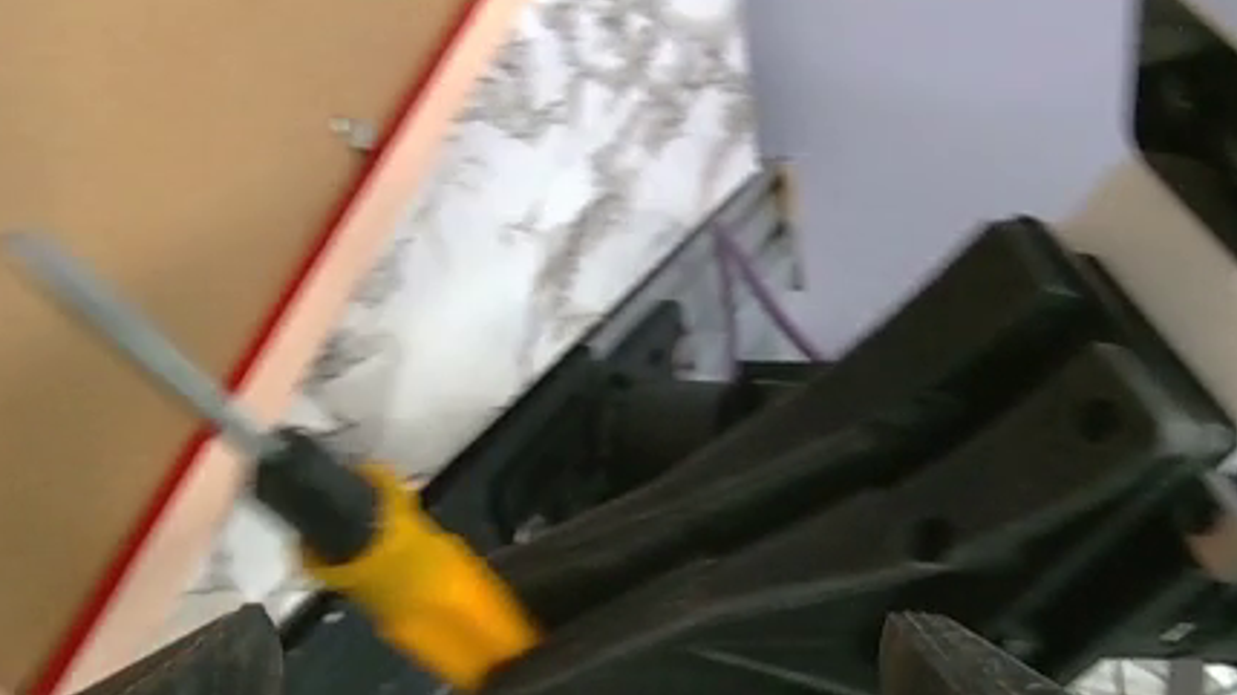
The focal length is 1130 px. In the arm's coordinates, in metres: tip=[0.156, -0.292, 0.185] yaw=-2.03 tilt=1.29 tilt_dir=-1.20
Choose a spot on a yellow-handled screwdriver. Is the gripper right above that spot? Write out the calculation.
Yellow-handled screwdriver: pixel (373, 543)
Going straight down, the gripper lands at: (355, 622)
Gap right in the picture ≈ -0.006 m
Gap up in the picture ≈ 0.013 m
Picture right, in the arm's axes = (cos(yaw), sin(yaw)) = (cos(-2.03), sin(-2.03)) = (-0.443, -0.896)
Picture up, in the arm's axes = (-sin(yaw), cos(yaw)) = (0.896, -0.443)
Move = gap right × picture right + gap up × picture up = -0.006 × (-0.443, -0.896) + 0.013 × (0.896, -0.443) = (0.014, 0.000) m
Goal = tip + move = (0.156, -0.292) + (0.014, 0.000) = (0.170, -0.292) m
Length of the move = √(0.014² + 0.000²) = 0.014 m
Lined up (within 0.02 m)? 0.014 < 0.02, so yes
